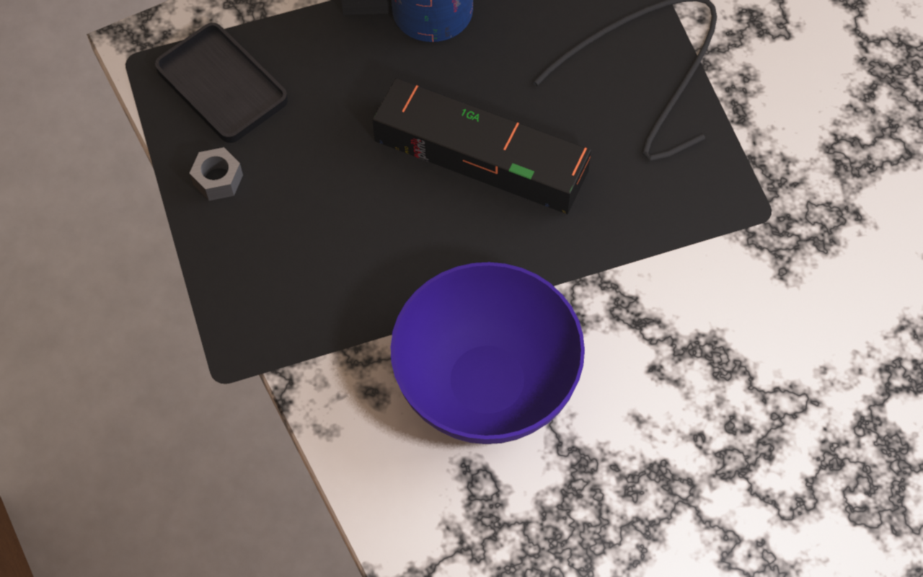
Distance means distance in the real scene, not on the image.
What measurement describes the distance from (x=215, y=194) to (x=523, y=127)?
0.28 meters

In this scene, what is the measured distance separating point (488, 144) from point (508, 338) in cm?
17.5

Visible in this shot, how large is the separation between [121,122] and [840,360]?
1.47 metres

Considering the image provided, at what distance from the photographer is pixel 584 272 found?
4.282 feet

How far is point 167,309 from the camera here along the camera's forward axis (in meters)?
2.27

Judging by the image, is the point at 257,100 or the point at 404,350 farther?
the point at 257,100

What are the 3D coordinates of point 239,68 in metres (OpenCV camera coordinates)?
(-0.205, -0.202, 1.401)

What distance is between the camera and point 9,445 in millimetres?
2172

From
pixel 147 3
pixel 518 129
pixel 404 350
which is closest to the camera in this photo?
pixel 404 350

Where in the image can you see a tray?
(221, 82)

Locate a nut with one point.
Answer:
(212, 163)

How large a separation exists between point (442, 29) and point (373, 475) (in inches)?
16.79

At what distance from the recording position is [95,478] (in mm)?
2148

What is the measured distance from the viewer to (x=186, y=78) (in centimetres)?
139.7

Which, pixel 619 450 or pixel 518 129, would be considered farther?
pixel 518 129

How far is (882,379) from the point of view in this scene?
1.26 m

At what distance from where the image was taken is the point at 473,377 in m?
1.26

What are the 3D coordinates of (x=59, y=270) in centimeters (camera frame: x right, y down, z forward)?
(-60.7, -2.7, 229.8)

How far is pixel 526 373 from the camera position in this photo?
4.128 ft
